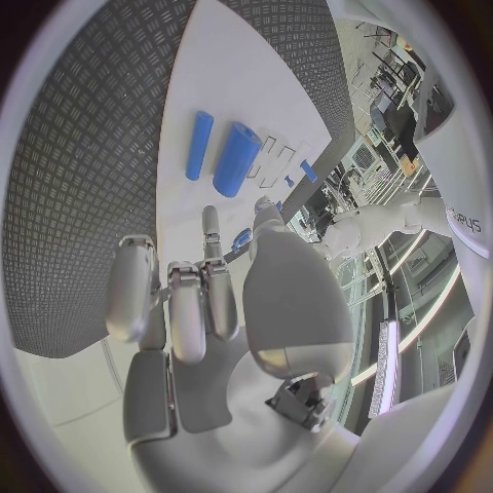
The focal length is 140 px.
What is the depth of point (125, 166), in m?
0.084
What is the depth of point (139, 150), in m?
0.084
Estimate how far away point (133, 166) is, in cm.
8.9
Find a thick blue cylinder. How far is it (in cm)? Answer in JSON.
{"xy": [241, 146], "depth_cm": 11.9}
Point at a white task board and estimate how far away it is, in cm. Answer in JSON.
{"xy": [266, 100], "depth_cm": 11.5}
